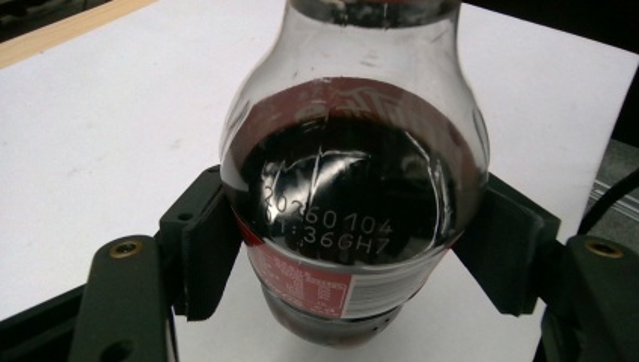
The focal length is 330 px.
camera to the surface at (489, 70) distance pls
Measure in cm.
It's about 33.8 centimetres away.
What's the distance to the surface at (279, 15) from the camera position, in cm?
Roughly 39.5 centimetres from the viewpoint.
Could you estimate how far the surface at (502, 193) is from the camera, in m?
0.086 metres.
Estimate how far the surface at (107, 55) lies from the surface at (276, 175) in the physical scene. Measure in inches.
Estimated: 14.3 inches.
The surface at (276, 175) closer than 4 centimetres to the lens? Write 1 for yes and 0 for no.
0
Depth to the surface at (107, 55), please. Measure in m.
It's 0.338 metres away.
